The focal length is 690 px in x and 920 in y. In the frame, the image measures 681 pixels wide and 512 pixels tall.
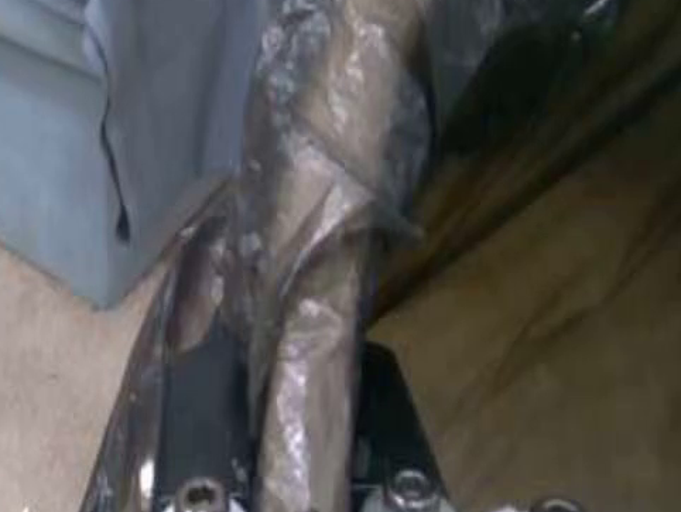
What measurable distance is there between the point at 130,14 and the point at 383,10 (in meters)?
0.294

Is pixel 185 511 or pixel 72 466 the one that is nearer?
pixel 185 511

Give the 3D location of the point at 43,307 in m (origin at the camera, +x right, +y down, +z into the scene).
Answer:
(-0.254, 0.032, 0.559)

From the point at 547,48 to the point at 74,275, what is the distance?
0.500m

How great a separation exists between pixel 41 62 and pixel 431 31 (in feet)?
1.338

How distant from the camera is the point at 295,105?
118mm

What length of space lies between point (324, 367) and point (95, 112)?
1.317 feet

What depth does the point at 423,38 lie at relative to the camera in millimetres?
121

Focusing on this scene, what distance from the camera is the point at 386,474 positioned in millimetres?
107

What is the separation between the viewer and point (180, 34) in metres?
0.413

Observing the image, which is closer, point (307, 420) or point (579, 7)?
point (307, 420)

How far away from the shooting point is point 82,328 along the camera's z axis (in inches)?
21.99

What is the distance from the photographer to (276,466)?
3.96 inches

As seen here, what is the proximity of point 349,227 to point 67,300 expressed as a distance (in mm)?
517

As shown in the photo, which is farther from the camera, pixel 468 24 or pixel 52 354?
pixel 52 354

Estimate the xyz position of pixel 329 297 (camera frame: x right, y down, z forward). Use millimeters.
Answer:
(-2, 5, 110)

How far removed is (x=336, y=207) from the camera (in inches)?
4.44

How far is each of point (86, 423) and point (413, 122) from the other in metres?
0.451

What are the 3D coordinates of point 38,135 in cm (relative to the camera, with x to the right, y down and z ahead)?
(-22.7, -7.0, 49.6)

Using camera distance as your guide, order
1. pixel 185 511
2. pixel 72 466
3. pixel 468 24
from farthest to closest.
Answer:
pixel 72 466 → pixel 468 24 → pixel 185 511

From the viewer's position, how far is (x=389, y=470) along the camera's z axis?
108mm

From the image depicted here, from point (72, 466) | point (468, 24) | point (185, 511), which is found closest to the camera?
point (185, 511)

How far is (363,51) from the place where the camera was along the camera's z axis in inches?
4.65
